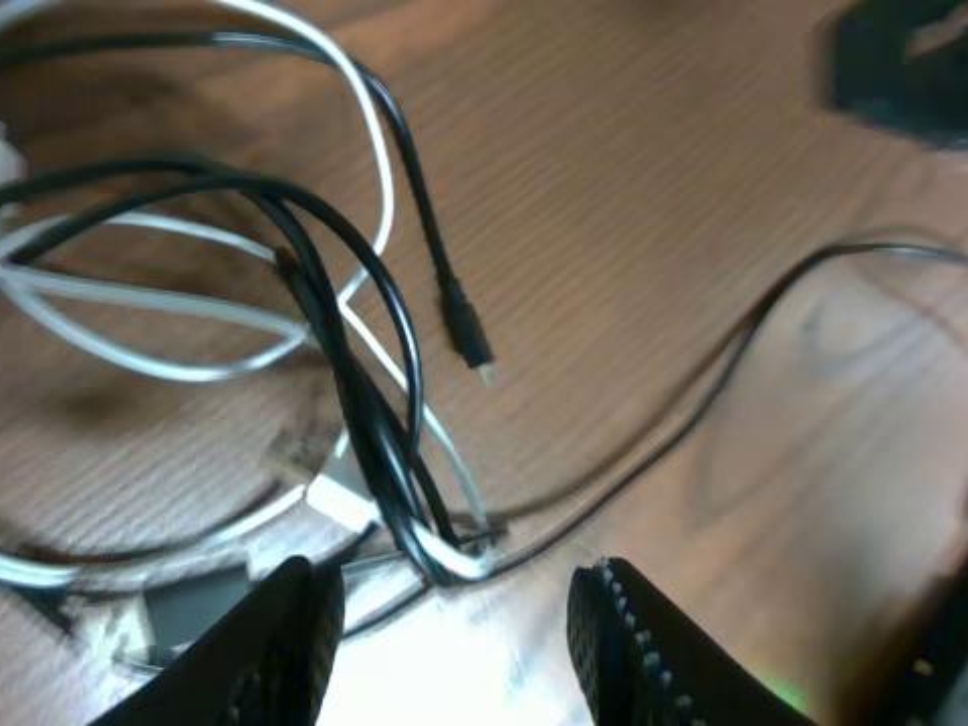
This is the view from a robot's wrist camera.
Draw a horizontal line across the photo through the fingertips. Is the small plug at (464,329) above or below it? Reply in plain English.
The small plug at (464,329) appears above the fingertips in the photo.
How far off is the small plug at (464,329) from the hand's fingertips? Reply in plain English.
About 13.5 cm straight-line.
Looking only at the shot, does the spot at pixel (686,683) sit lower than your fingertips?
Yes.
